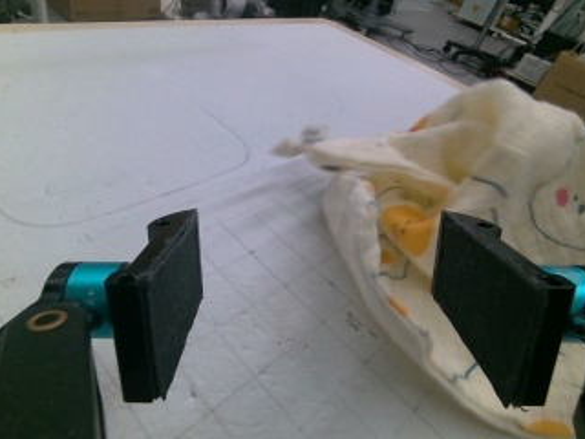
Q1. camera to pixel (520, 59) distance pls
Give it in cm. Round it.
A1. Maybe 309 centimetres.

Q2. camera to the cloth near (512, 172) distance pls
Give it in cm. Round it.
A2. Maybe 16 centimetres.

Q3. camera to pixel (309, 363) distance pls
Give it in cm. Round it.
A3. Maybe 15 centimetres.

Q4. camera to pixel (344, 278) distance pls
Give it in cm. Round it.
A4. Maybe 19 centimetres.

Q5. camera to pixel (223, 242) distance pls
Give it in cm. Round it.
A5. Maybe 19 centimetres.

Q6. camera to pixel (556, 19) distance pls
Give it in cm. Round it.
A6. Maybe 308 centimetres.

